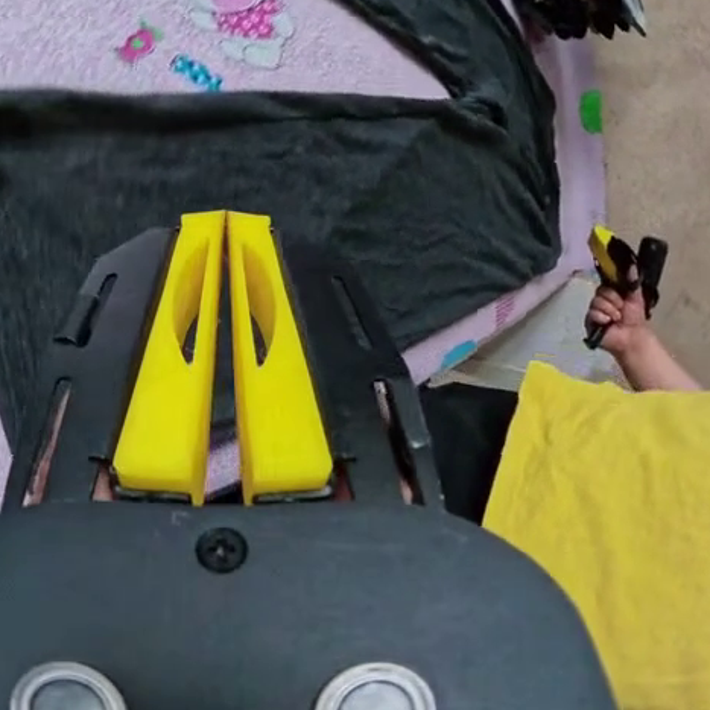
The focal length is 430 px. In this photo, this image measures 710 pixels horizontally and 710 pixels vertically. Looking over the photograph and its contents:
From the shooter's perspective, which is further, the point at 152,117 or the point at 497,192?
the point at 497,192

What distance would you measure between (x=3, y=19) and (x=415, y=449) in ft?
0.93

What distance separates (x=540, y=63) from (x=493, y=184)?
43.3cm

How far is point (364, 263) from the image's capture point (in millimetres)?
406

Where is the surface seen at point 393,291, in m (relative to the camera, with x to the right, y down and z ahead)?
(0.041, -0.066, 0.456)

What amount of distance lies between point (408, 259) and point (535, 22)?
0.75 m

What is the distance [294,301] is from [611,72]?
1.28 metres

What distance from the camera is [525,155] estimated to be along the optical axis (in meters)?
0.68

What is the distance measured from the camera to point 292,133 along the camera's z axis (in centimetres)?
30.5

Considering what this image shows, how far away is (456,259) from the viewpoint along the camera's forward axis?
21.86 inches

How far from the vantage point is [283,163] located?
30.6 centimetres

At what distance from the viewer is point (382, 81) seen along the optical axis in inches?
14.99

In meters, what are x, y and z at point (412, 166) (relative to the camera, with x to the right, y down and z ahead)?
(0.069, -0.196, 0.433)

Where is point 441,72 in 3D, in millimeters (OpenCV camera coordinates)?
(127, -334, 454)

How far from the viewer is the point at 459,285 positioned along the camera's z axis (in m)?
0.57

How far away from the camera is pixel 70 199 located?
0.635 feet

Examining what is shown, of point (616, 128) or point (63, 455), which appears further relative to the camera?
point (616, 128)

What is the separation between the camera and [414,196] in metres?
0.45

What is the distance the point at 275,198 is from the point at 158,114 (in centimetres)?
11.4

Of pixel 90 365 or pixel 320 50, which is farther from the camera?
pixel 320 50

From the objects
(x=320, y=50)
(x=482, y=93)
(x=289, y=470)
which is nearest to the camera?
(x=289, y=470)

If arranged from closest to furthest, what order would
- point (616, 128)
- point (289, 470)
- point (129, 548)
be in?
point (129, 548) < point (289, 470) < point (616, 128)

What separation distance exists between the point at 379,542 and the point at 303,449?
0.02 meters
